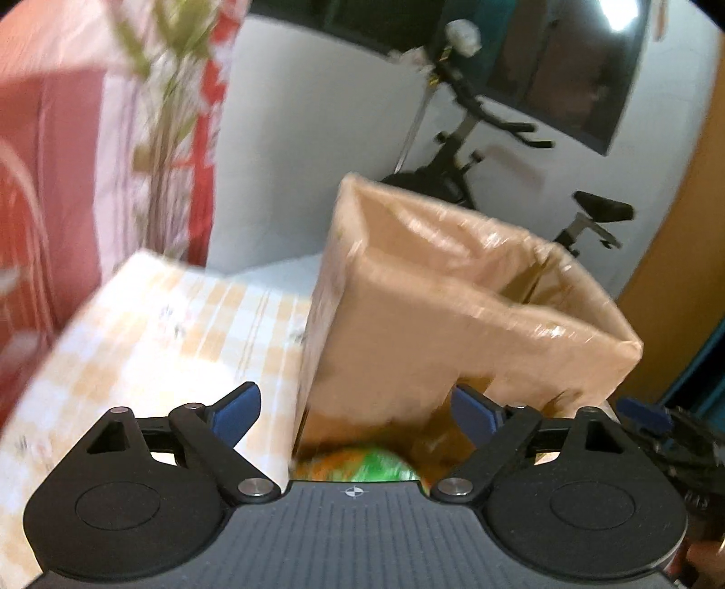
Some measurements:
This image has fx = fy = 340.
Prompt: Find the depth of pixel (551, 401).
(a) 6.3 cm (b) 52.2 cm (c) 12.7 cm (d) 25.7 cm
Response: (d) 25.7 cm

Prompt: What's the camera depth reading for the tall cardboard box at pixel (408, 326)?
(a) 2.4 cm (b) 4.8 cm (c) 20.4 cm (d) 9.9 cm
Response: (c) 20.4 cm

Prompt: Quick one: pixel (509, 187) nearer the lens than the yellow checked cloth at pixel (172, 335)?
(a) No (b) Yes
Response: (a) No

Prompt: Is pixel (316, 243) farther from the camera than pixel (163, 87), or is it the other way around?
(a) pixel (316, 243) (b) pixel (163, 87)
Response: (a) pixel (316, 243)

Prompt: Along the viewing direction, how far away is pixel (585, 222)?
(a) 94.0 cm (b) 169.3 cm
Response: (a) 94.0 cm

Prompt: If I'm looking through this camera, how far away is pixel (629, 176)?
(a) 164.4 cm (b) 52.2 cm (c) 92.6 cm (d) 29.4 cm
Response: (c) 92.6 cm

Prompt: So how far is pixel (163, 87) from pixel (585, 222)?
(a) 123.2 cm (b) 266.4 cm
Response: (a) 123.2 cm

